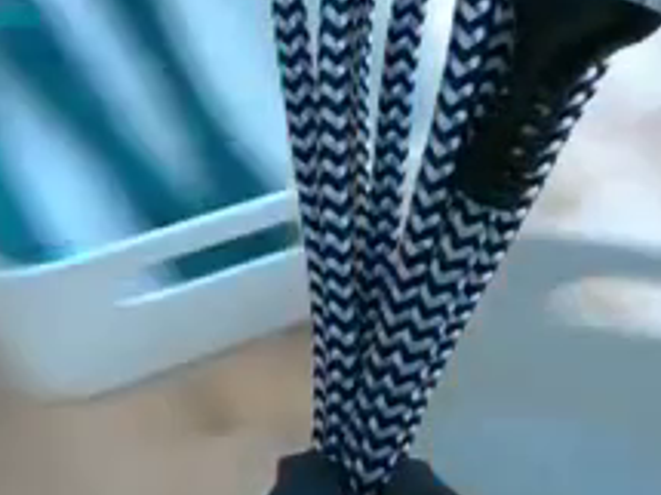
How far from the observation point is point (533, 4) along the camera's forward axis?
0.08 metres

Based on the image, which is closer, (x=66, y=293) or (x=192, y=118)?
(x=66, y=293)

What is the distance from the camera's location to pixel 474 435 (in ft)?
0.96

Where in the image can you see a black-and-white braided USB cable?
(376, 164)

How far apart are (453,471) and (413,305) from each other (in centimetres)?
21.0

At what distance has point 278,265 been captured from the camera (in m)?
0.27

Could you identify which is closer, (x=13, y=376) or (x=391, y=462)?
(x=391, y=462)

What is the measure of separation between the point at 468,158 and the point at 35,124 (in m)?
0.28

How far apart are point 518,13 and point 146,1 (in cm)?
30.8

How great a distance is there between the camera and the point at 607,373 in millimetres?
281

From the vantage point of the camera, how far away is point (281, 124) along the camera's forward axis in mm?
360

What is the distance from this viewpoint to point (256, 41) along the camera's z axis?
1.252 feet

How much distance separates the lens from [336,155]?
0.10 meters

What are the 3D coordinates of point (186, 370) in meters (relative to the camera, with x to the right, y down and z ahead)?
(-0.045, 0.038, 0.306)

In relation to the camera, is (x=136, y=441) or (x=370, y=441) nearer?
(x=370, y=441)

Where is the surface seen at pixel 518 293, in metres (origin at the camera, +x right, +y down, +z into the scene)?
(0.047, 0.012, 0.259)

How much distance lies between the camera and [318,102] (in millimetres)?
96

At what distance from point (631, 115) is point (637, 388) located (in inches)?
5.73
